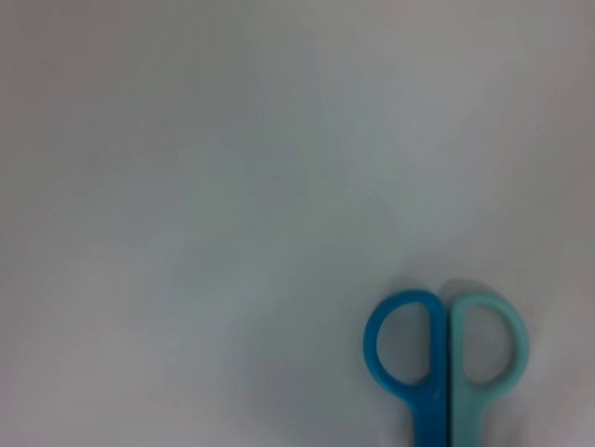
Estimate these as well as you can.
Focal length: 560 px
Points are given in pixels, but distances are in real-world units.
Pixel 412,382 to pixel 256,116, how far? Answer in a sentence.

Pixel 412,382 and pixel 256,116 are 105 mm apart.

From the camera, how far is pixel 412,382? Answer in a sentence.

In camera coordinates, pixel 412,382 has a depth of 189 mm.

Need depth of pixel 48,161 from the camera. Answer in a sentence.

The scene depth at pixel 48,161 is 198 mm.

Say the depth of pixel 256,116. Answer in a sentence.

Pixel 256,116 has a depth from the camera of 197 mm.

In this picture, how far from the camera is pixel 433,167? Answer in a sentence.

Pixel 433,167 appears at a camera distance of 194 mm.

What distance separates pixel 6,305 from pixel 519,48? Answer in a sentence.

Measured in 3D, the distance from pixel 6,305 to pixel 519,48 is 197 mm.

